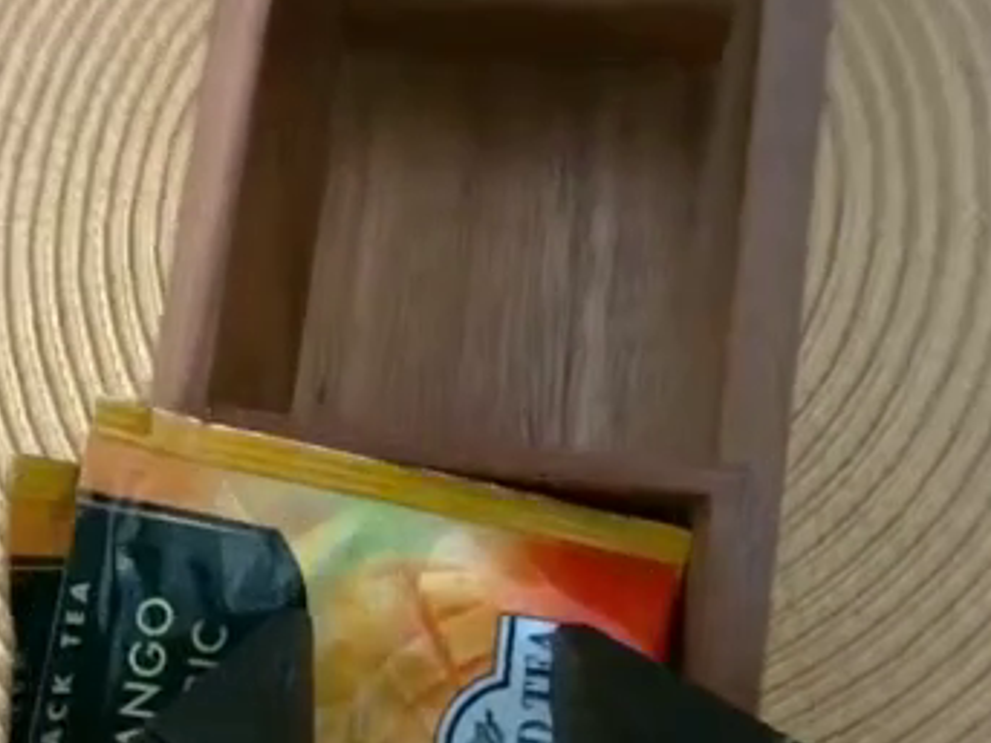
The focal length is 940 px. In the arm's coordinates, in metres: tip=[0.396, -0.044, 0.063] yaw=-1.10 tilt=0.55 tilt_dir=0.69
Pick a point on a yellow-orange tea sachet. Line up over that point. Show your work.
Yellow-orange tea sachet: pixel (382, 649)
Going straight down, the gripper lands at: (447, 661)
Gap right in the picture ≈ -0.007 m
Gap up in the picture ≈ 0.001 m
Picture right, in the arm's axes = (cos(yaw), sin(yaw)) = (cos(-1.10), sin(-1.10)) = (0.454, -0.891)
Picture up, in the arm's axes = (-sin(yaw), cos(yaw)) = (0.891, 0.454)
Move = gap right × picture right + gap up × picture up = -0.007 × (0.454, -0.891) + 0.001 × (0.891, 0.454) = (-0.002, 0.007) m
New position = tip + move = (0.396, -0.044) + (-0.002, 0.007) = (0.394, -0.037) m
Distance to move = √((-0.002)² + 0.007²) = 0.007 m
Already lined up (within 0.02 m)? 0.007 < 0.02, so yes
